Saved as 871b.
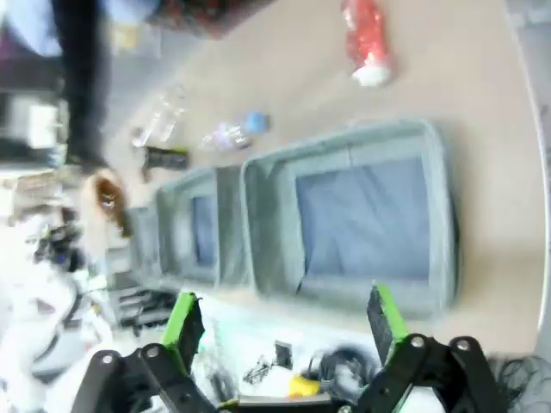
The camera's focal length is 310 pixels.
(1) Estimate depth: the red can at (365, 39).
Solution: 346 millimetres, roughly.
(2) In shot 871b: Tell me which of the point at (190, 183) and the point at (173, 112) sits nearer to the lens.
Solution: It looks like the point at (190, 183) is nearer.
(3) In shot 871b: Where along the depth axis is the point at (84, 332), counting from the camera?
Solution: 2439 millimetres from the camera.
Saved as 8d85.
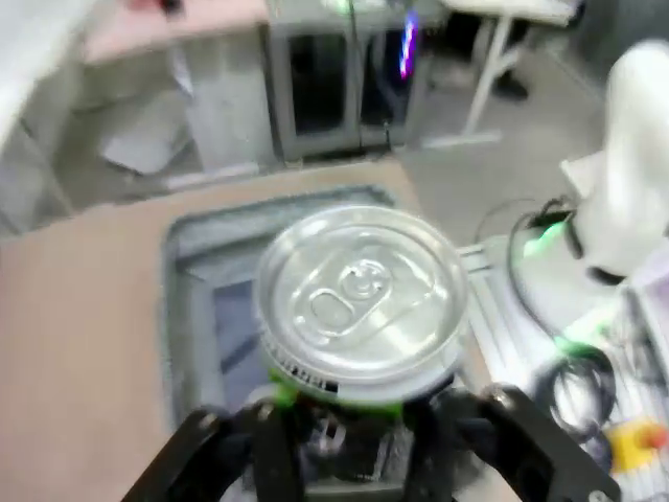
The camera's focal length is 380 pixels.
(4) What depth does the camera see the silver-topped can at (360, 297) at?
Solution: The depth is 102 millimetres.
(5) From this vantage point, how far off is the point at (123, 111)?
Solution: About 1754 millimetres from the camera.
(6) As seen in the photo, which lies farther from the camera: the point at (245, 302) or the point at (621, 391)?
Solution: My answer is the point at (621, 391).
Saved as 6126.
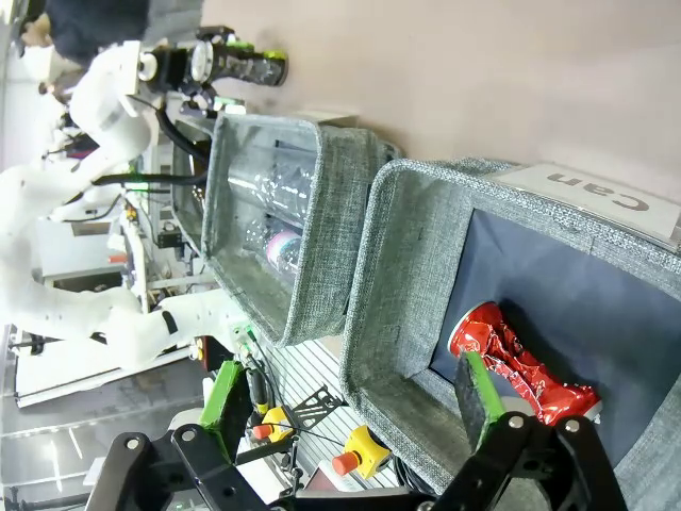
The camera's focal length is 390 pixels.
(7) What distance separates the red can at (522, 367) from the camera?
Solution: Close to 244 millimetres.
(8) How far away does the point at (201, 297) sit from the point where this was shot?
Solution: The point at (201, 297) sits about 922 millimetres away.
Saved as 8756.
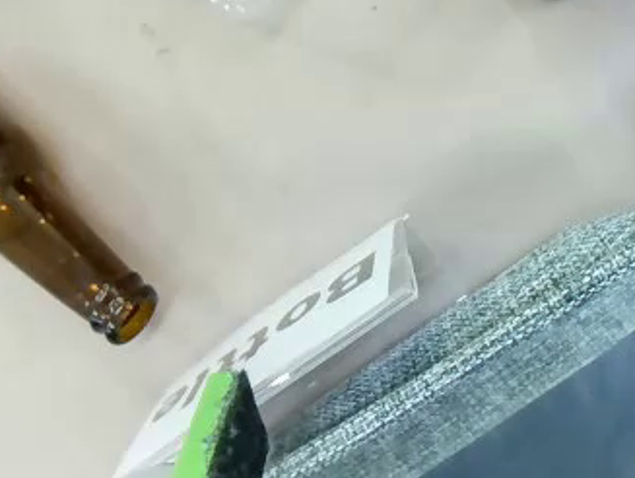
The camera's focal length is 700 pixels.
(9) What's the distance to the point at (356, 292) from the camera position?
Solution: 201 millimetres.
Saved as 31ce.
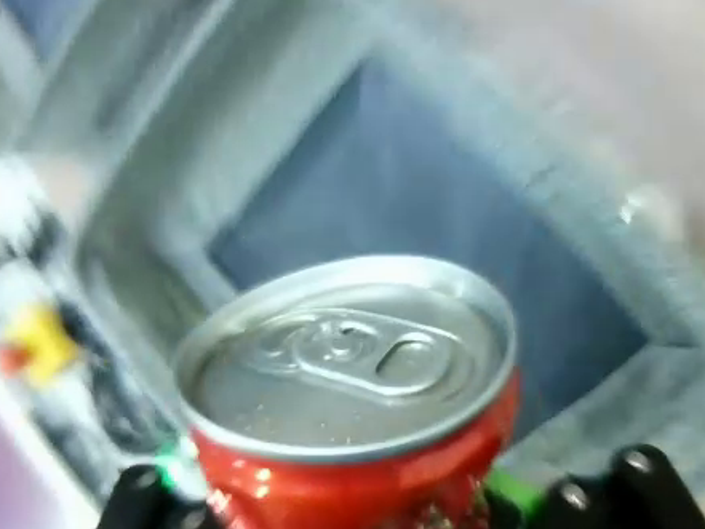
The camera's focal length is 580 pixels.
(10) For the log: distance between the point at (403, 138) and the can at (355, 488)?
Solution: Approximately 218 millimetres.
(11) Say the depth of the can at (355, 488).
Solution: I'd say 94 millimetres.
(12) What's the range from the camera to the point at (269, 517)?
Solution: 98 millimetres or so.
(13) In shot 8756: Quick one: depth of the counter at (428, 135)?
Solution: 248 millimetres.
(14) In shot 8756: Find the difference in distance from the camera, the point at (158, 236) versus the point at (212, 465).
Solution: 165 millimetres.
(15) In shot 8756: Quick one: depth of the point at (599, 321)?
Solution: The depth is 220 millimetres.
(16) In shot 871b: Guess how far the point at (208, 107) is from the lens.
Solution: About 669 millimetres.
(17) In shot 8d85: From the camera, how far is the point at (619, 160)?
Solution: Approximately 298 millimetres.
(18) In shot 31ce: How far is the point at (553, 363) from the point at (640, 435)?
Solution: They're about 59 millimetres apart.
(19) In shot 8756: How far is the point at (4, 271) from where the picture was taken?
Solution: The camera is 302 millimetres from the point at (4, 271).
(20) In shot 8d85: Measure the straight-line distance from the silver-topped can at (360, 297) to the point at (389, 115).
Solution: Straight line: 1532 millimetres.
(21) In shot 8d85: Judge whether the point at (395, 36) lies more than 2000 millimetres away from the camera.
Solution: no
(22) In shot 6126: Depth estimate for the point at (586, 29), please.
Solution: Close to 202 millimetres.
